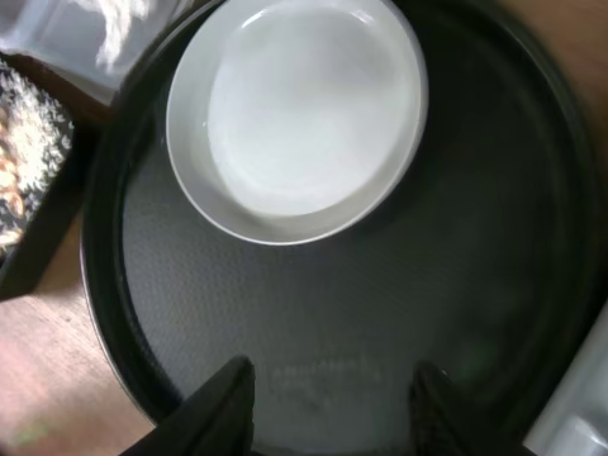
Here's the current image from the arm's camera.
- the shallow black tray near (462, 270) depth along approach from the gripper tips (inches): 6.0
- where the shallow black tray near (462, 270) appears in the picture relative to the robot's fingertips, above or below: above
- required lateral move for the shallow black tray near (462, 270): right
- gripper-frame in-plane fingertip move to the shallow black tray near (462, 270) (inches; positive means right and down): 3.3, 2.4
